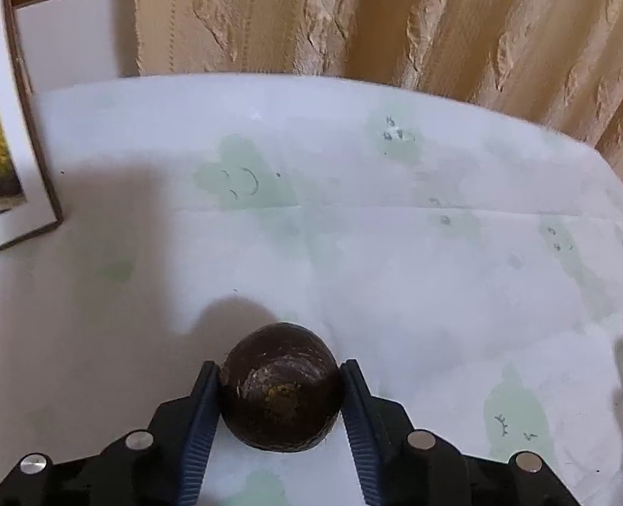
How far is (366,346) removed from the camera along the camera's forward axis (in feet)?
0.488

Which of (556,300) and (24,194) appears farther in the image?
(556,300)

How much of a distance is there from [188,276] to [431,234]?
0.425ft

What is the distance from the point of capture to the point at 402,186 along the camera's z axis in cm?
21.7

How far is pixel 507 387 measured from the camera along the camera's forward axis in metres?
0.148

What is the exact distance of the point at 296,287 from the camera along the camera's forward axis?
0.160m

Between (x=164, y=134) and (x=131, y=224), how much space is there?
70mm

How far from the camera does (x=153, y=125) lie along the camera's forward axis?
20.1 cm

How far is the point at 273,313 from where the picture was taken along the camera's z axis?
150 millimetres

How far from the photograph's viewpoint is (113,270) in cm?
14.6

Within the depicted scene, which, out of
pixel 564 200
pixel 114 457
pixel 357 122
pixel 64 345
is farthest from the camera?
pixel 564 200

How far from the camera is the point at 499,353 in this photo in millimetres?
159

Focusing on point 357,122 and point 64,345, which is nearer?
point 64,345

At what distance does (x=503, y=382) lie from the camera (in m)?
0.150

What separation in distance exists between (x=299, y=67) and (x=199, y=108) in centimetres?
22.8

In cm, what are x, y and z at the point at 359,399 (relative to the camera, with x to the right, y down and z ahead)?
(1.3, 3.9, 9.2)

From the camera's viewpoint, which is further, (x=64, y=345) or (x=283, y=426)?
(x=64, y=345)

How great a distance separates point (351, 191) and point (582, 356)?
0.565 ft

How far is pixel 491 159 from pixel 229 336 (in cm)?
24.5

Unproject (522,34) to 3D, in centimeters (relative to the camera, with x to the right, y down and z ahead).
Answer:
(30.3, -31.1, 38.8)

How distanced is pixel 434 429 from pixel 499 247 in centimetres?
12.3

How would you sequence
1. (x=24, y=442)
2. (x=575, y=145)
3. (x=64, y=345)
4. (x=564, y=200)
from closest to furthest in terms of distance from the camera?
1. (x=24, y=442)
2. (x=64, y=345)
3. (x=564, y=200)
4. (x=575, y=145)

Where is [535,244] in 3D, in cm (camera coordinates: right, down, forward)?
(15.2, -0.8, 21.6)
